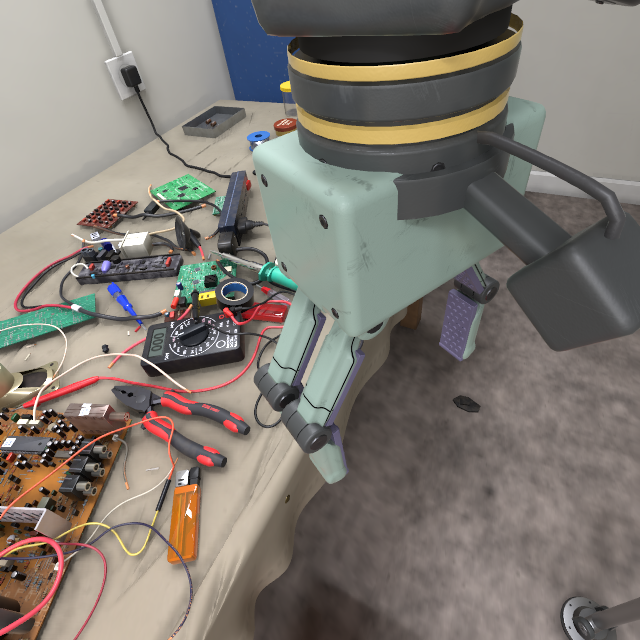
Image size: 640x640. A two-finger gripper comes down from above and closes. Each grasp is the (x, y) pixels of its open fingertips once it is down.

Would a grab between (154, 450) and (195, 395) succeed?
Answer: Yes

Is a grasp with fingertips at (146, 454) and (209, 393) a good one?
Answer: Yes

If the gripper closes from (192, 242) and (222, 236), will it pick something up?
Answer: No

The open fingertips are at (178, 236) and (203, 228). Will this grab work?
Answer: No

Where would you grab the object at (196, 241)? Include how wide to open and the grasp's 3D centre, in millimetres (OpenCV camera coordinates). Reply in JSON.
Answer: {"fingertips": [[172, 245], [206, 236]], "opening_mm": 56, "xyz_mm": [-215, -131, 659]}

